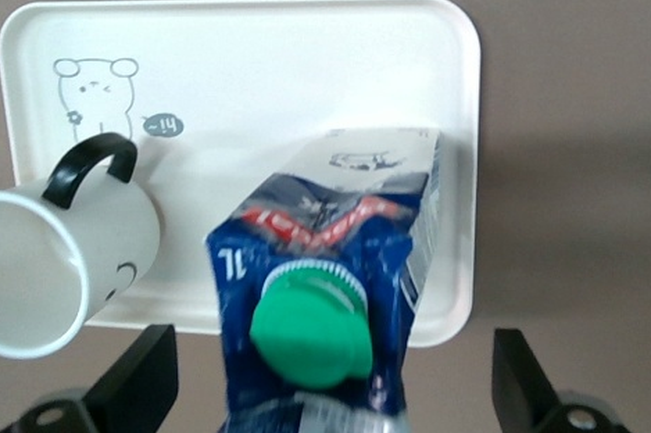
Asked which side of the green cap at [308, 332] the white cup is on, which answer would be the truth, left or right?
1) left
2) right
1
If the only one of the green cap at [308, 332] and the white cup left unmoved is the one nearest the lens, is the white cup left unmoved?
1) yes
2) no
2
Which side of the green cap at [308, 332], left or right, should a spoon go if it must sit between the green cap at [308, 332] and the white cup in the picture?
1) left
2) right
1
